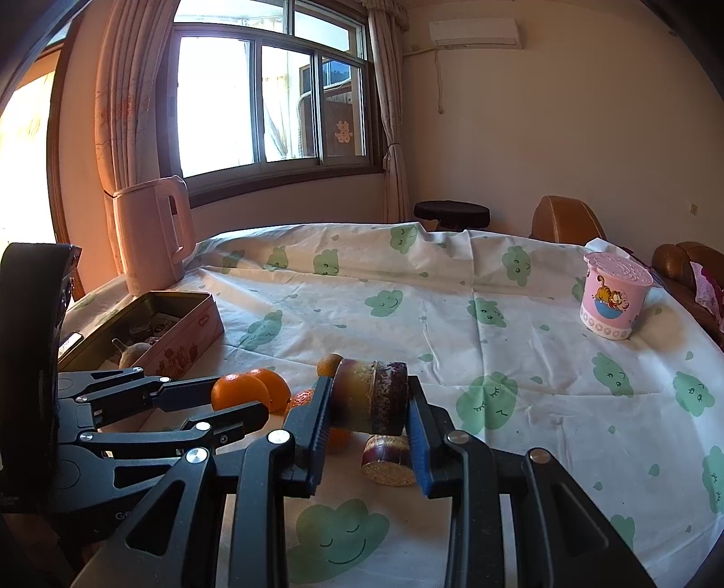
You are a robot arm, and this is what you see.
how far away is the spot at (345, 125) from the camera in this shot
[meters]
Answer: 1.888 meters
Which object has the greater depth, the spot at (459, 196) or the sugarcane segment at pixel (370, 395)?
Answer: The spot at (459, 196)
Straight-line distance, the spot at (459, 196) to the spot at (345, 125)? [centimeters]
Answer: 116.2 centimeters
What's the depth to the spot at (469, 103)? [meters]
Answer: 1.751 meters
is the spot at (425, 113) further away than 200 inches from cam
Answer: No
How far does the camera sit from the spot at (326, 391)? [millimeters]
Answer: 104 millimeters
